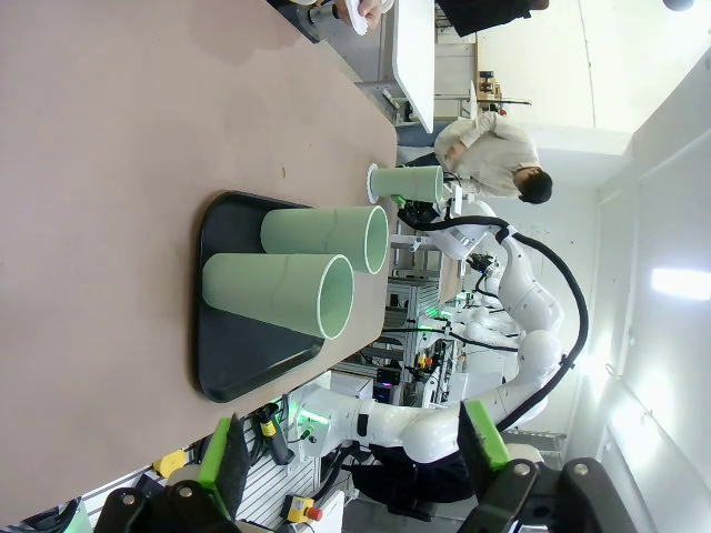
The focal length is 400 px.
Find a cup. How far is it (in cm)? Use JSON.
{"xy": [300, 293], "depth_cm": 37.3}
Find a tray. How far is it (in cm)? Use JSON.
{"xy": [240, 352], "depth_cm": 52.3}
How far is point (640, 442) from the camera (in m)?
2.492
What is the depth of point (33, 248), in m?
0.245
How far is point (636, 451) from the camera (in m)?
2.530
